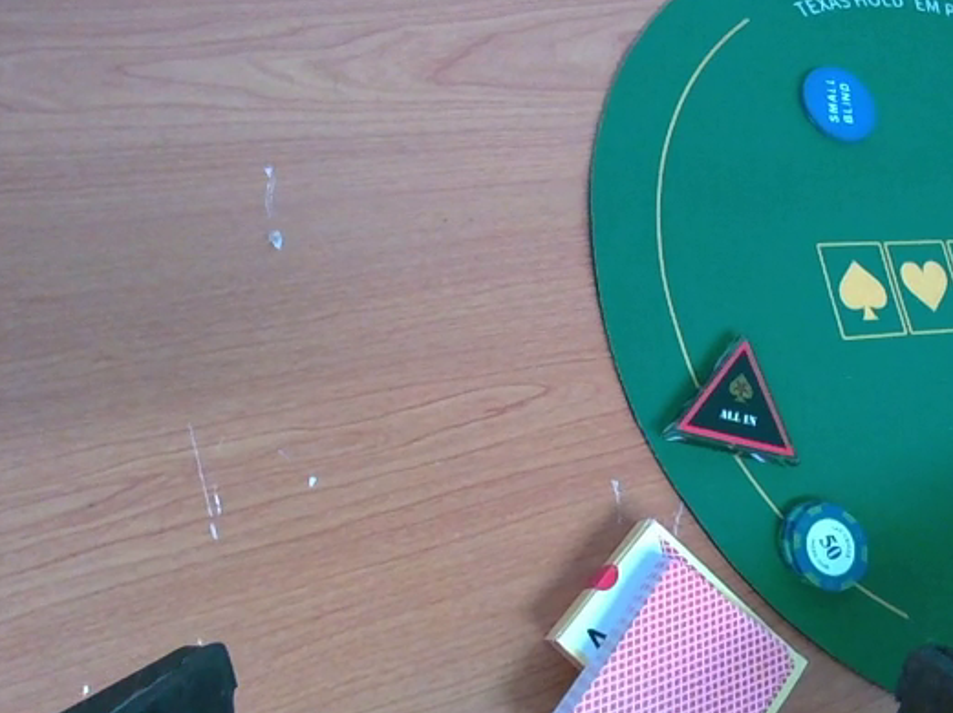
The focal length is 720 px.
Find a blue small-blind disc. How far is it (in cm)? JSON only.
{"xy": [836, 101], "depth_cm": 40.9}
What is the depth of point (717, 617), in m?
0.281
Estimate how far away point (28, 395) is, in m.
0.264
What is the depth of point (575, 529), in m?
0.310
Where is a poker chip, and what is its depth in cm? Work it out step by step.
Position in the image: (820, 540)
Edge pixels: (824, 501), (824, 589)
Span in pixels = 589 − 501 = 88 px
Real span ≈ 4.0 cm
Depth = focal length × real span ÷ span in pixels = 720 × 4.0 ÷ 88 = 32.7 cm
